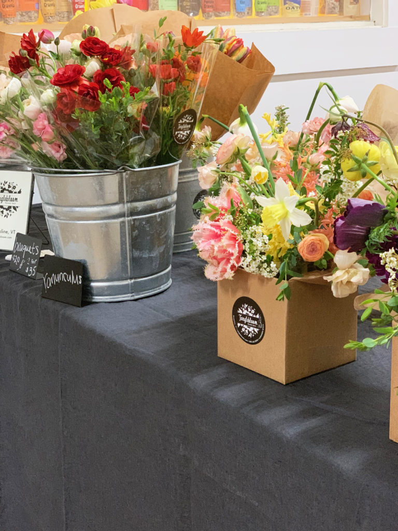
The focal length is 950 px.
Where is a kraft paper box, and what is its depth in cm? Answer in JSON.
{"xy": [284, 326], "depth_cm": 135.8}
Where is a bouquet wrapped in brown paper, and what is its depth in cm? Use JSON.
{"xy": [222, 71], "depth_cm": 182.8}
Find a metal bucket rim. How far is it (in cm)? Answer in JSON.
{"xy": [95, 171], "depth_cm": 162.9}
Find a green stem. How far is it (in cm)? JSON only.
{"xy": [258, 146], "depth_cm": 136.9}
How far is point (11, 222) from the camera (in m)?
2.05
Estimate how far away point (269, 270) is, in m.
1.35
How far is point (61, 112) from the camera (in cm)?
154.8
